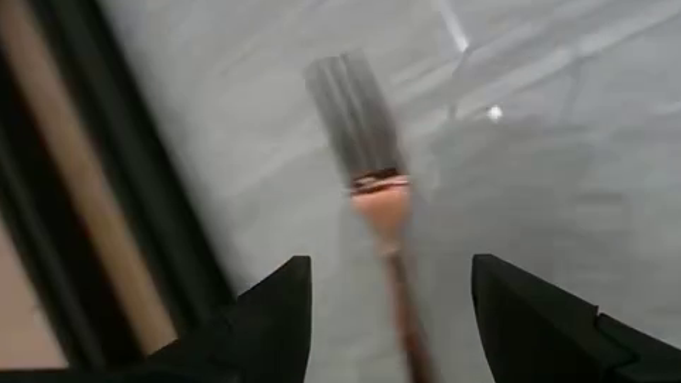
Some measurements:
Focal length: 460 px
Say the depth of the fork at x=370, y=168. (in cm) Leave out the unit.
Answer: 15.7
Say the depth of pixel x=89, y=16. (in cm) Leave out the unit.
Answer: 17.6
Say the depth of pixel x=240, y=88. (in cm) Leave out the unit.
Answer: 16.7
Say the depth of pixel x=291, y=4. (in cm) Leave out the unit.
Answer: 16.1
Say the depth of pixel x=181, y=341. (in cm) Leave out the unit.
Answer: 6.6
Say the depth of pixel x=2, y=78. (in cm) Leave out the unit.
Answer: 18.2
